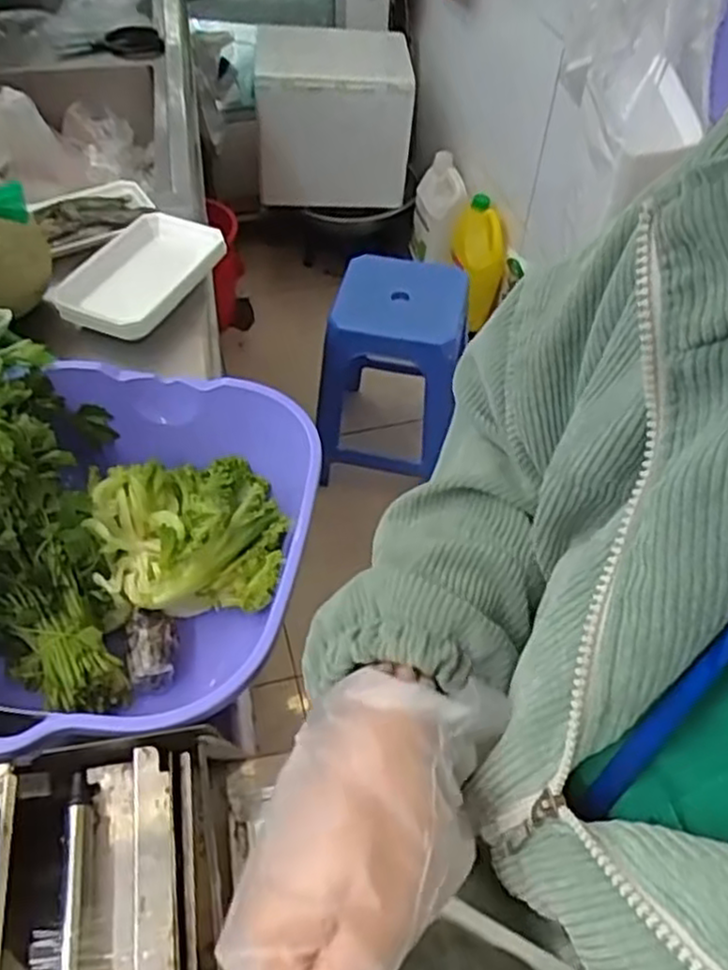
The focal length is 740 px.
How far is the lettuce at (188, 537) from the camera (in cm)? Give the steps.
Edges: (86, 525), (288, 525)
True span ≈ 16.1 cm
Span in the image = 288 - 86 = 202 px
Distance = focal length · true span / span in the image = 740 · 16.1 / 202 = 59.0 cm
